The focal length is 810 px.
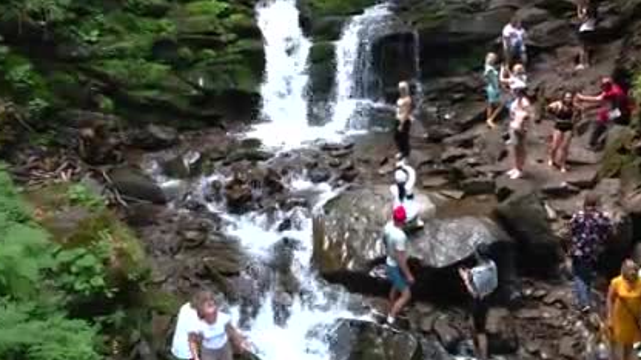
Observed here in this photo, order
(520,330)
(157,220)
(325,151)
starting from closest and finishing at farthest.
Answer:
(520,330) → (157,220) → (325,151)

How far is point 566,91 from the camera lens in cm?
1685

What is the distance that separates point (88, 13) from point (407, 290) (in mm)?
10515

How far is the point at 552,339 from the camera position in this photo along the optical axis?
37.6ft

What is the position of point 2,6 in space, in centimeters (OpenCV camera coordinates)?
(-633, -346, 1621)

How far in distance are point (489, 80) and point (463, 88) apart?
2539 mm

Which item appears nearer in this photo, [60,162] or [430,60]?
[60,162]

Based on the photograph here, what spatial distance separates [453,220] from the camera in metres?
12.8

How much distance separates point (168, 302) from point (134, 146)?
6.49m

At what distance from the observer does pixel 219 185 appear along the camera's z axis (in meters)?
15.6

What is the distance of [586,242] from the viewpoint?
424 inches

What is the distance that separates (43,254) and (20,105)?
313 inches

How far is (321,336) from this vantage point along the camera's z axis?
11.8m

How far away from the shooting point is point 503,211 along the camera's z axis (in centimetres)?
1299

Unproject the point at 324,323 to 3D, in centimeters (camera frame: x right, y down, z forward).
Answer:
(6, 215, 1209)

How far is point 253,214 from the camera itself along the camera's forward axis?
14.9 meters

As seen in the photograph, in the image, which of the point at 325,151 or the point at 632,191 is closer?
the point at 632,191

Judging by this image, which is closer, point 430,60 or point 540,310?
point 540,310

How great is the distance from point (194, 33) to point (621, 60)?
382 inches

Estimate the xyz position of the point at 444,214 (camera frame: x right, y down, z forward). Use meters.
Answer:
(2.06, 0.58, 13.35)

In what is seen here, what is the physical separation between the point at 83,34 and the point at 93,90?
125cm

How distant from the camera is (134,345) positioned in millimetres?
10283

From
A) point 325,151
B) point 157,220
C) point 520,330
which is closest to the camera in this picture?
point 520,330
